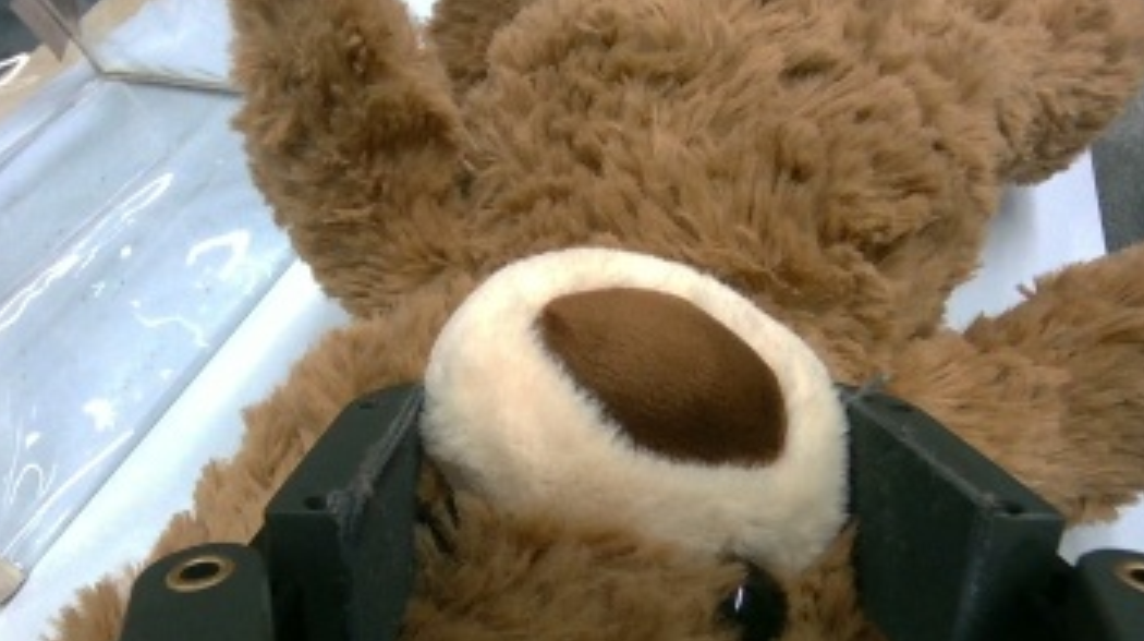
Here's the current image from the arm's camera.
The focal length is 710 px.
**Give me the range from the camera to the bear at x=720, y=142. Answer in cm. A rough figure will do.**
16

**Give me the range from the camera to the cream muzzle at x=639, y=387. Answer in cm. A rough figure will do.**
10

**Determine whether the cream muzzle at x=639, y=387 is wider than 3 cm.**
yes

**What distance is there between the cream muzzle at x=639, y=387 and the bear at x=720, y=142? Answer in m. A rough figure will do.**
0.09

